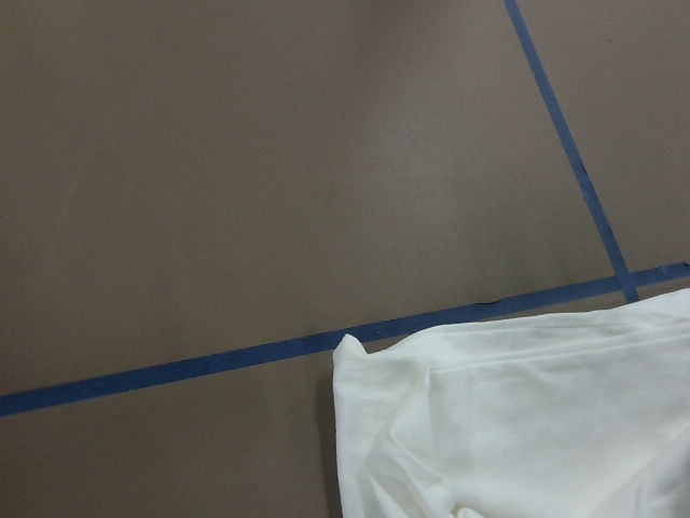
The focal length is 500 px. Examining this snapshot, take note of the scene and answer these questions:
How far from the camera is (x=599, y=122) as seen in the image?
36.0 centimetres

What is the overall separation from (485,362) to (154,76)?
267 millimetres

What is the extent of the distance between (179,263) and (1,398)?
10.7 centimetres

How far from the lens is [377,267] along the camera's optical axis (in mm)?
298

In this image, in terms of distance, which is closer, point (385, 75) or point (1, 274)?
point (1, 274)

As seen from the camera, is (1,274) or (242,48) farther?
(242,48)

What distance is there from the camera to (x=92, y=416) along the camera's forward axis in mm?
249

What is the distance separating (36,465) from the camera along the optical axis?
23.8 centimetres

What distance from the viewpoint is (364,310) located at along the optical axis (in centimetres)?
28.8

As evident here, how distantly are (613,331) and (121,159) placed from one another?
1.019ft

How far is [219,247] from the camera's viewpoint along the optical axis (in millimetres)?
287

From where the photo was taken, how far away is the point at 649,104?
37.3 cm

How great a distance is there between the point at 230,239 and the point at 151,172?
0.062 metres

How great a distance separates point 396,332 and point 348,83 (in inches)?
6.71

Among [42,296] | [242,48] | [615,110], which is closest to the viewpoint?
[42,296]

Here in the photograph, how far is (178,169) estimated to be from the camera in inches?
11.75

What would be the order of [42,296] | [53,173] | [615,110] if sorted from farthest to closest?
[615,110], [53,173], [42,296]

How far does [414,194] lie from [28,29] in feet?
0.871

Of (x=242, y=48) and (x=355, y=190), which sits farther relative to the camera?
(x=242, y=48)

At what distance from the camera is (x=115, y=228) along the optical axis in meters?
0.281

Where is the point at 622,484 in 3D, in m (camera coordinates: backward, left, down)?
(-0.274, -0.152, 0.122)

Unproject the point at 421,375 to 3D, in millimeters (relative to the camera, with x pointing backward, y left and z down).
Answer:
(-271, -41, 61)

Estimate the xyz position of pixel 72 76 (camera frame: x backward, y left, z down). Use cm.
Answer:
(-30.8, 16.8, -11.5)
